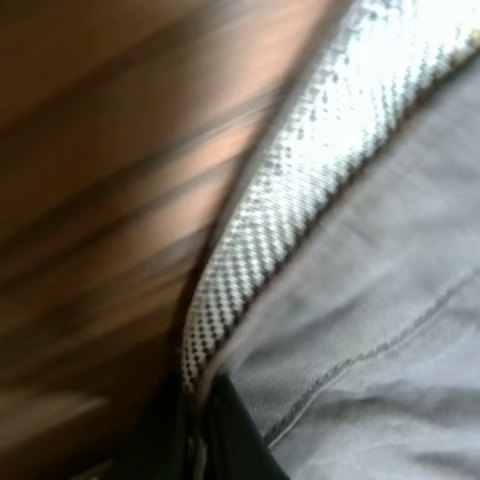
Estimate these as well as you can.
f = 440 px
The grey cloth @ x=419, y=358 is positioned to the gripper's right.
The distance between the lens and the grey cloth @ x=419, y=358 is 11 centimetres.
